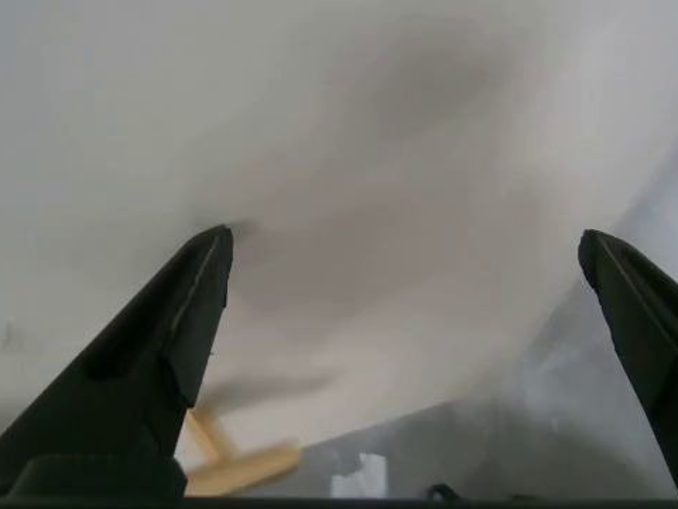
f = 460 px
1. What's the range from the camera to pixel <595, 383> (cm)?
59.3
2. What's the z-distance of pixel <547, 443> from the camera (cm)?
61.4
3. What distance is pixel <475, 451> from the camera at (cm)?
67.2
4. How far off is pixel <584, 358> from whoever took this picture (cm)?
60.8
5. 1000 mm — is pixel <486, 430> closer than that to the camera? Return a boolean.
true
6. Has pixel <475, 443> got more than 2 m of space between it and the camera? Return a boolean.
false
